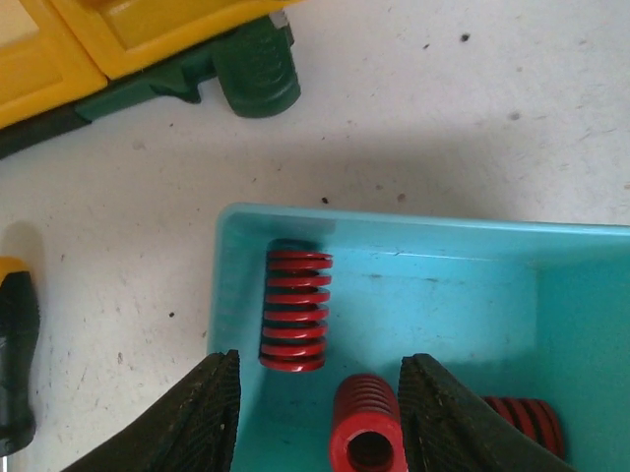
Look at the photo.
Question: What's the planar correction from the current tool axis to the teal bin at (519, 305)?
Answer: right: 9.3 cm, then down: 3.5 cm

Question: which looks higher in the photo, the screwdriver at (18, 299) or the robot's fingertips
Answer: the screwdriver at (18, 299)

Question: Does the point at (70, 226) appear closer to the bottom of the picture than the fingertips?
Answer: no

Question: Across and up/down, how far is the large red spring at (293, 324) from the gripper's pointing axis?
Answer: left: 1.3 cm, then down: 3.1 cm

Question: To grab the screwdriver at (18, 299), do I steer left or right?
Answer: left

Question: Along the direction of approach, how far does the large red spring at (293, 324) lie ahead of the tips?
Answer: 6.0 cm

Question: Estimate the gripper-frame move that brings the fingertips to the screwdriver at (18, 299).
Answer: left: 15.1 cm, then down: 3.5 cm, then forward: 8.2 cm

